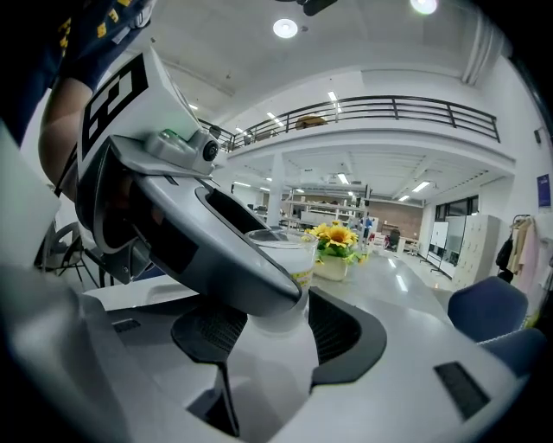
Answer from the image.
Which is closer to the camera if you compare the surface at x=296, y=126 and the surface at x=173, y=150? Looking at the surface at x=296, y=126 and the surface at x=173, y=150, the camera sits closer to the surface at x=173, y=150.
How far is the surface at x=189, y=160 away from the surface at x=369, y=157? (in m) The straight-line distance between the surface at x=189, y=160 and the surface at x=369, y=157 is 3.86 m.
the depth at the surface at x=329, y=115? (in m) The surface at x=329, y=115 has a depth from the camera of 2.47 m.
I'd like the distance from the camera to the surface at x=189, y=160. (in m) Measured from the camera, the surface at x=189, y=160 is 0.10 m away.
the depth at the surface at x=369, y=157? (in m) Relative to the camera, the surface at x=369, y=157 sits at a depth of 2.66 m.
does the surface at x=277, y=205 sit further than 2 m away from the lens yes
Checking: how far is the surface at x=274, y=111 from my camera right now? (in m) The z-distance from the camera to the surface at x=274, y=111 is 4.46 m.
